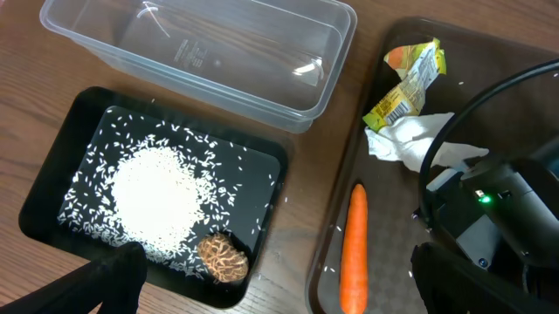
From the hand's current position, the crumpled white tissue near column 410, row 144 is to the right.
Laterally, the orange carrot near column 354, row 249 lies away from the gripper tips by 81 millimetres to the right.
Along the tool axis, the crumpled white tissue near column 410, row 144 sits beyond the tool tip by 227 millimetres.
The along-axis distance from the fingertips to the orange carrot near column 354, row 249 works out to 168 millimetres.
